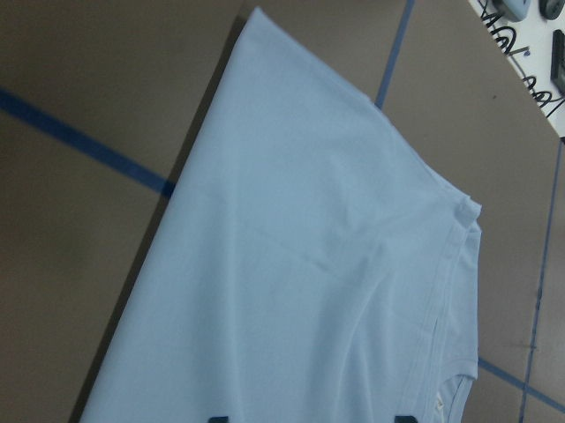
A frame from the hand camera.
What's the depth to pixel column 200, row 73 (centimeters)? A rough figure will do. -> 26 centimeters
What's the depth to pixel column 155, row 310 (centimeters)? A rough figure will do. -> 24 centimeters
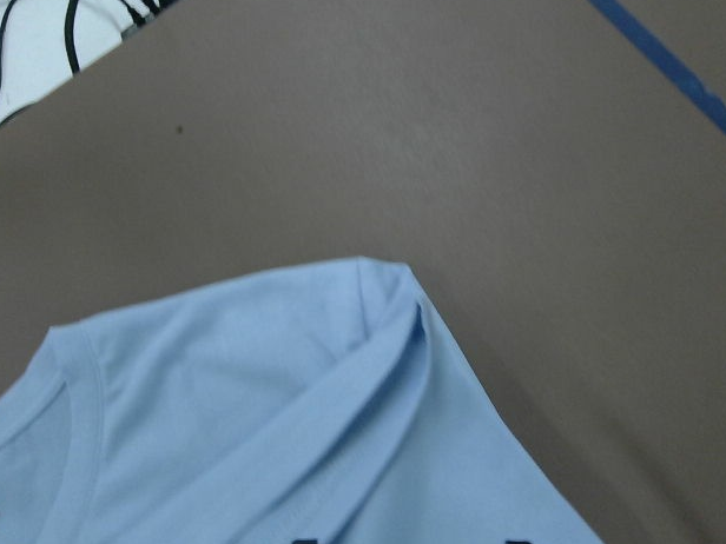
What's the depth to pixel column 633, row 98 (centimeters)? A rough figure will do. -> 25 centimeters
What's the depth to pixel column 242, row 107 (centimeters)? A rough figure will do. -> 30 centimeters
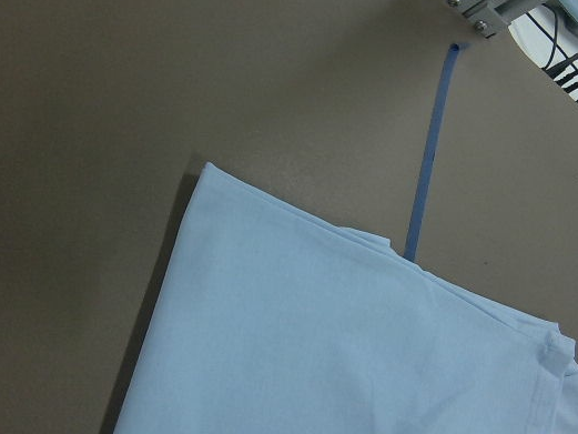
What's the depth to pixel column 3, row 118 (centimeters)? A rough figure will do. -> 23 centimeters
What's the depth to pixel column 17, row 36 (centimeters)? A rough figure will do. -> 24 centimeters
